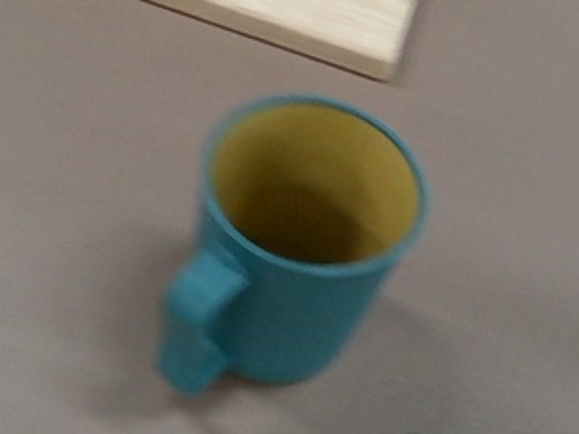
Q: From end to end, how long is the cup seen at (312, 194)?
A) 5.9 centimeters
B) 4.1 centimeters
C) 11.8 centimeters
D) 8.3 centimeters
A: C) 11.8 centimeters
Q: Is the cup seen at (312, 194)'s width under 2.8 centimeters?
A) No
B) Yes
A: A) No
Q: Give the depth of the cup seen at (312, 194) relative to the camera.
A) 68.7 centimeters
B) 31.9 centimeters
C) 100.7 centimeters
D) 46.8 centimeters
A: B) 31.9 centimeters
